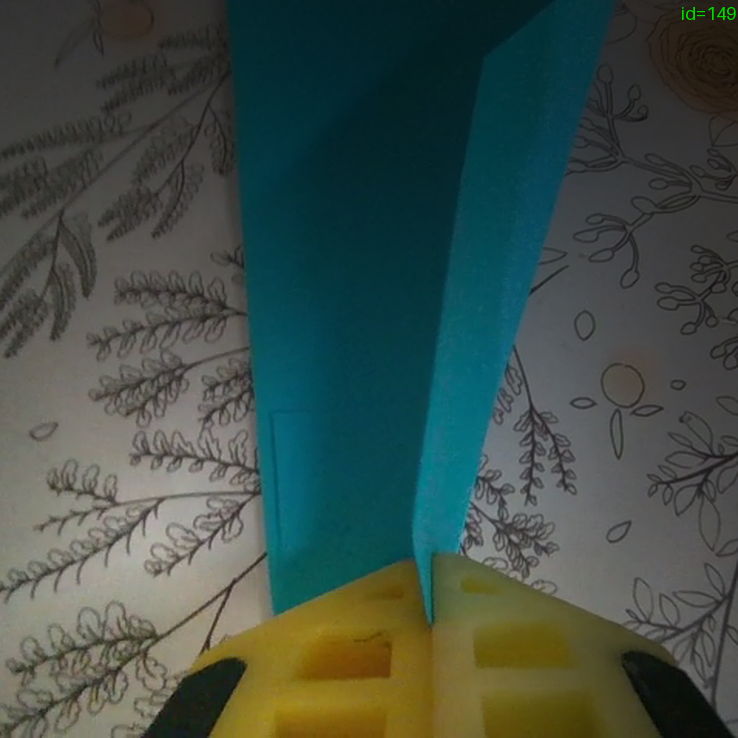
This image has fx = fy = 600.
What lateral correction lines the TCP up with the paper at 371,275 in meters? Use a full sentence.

The off-center distance of the paper at 371,275 from the gripper centerline is 0.012 metres left.

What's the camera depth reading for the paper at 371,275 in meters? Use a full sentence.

From the viewpoint of this photo, the paper at 371,275 is 0.113 metres away.

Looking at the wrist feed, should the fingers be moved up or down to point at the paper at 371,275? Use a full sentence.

Going by the hand-eye camera, the hand must shift toward the paper at 371,275 up.

